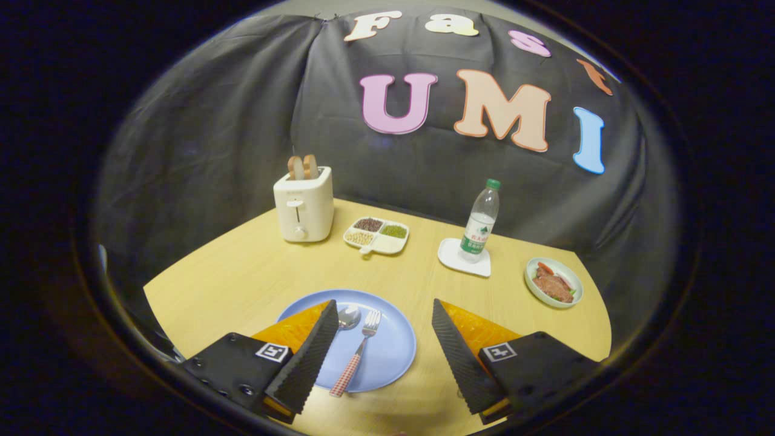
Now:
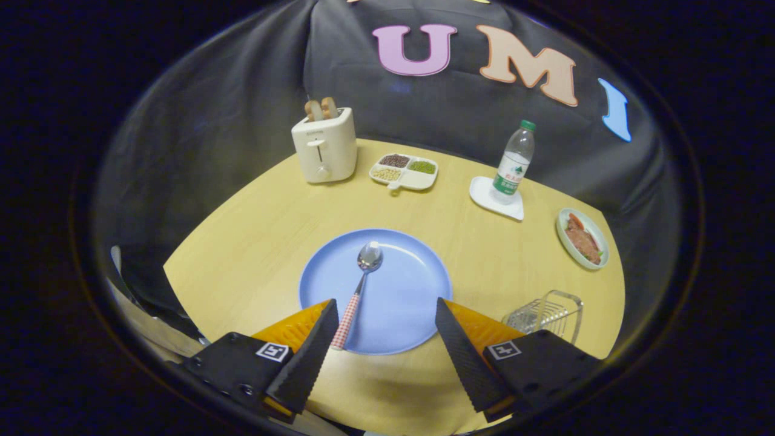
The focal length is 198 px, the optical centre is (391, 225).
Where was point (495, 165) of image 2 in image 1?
[463, 225]
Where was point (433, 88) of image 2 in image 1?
[409, 146]
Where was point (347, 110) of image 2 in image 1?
[327, 170]
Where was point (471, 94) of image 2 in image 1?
[445, 151]
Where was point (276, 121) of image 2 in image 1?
[261, 169]
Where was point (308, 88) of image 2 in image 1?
[294, 138]
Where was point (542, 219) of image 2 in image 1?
[509, 272]
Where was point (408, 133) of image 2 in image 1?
[383, 195]
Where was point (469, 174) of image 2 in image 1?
[438, 237]
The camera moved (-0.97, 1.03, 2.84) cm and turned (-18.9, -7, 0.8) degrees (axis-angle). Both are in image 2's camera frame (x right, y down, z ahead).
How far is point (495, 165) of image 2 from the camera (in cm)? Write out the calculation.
Same point in image 1: (463, 225)
Lens distortion: too large to triangulate
Depth ~ 60.3 cm
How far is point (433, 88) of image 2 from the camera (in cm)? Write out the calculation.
Same point in image 1: (409, 146)
Lens distortion: too large to triangulate
Depth ~ 48.2 cm
